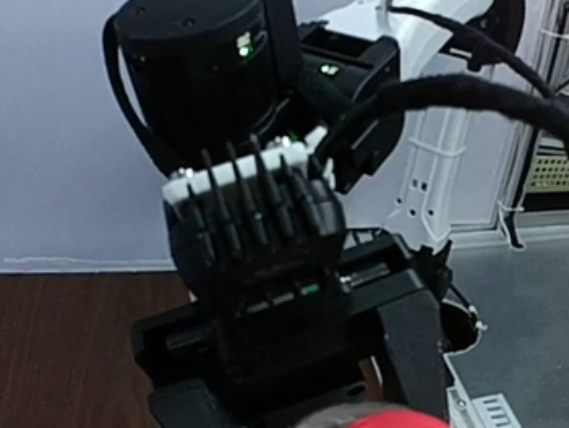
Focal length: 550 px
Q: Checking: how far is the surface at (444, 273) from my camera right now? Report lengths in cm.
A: about 55.3 cm
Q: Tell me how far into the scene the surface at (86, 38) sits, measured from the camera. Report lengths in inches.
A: about 23.8 in
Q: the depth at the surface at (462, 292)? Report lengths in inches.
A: about 27.7 in
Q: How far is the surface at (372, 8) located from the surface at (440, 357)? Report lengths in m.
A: about 0.234 m
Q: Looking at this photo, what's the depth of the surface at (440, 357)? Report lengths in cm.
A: about 15.8 cm
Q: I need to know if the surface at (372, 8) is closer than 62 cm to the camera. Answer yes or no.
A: yes
